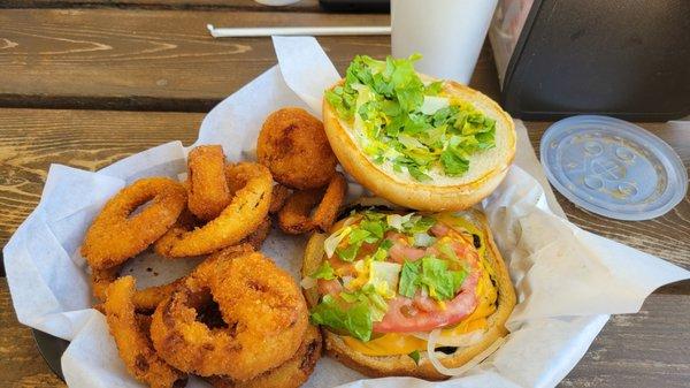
**Question:** Give me the depth of the melted cheese slice at (458, 329). I need it in millimeters.
**Answer:** 483

**Question:** what depth is the open-faced burger half at (408, 290) at
I need it in millimeters.
**Answer:** 478

**Question:** The fried onion ring at (244, 316) closer than 200 mm to the lens?
**Answer:** Nope.

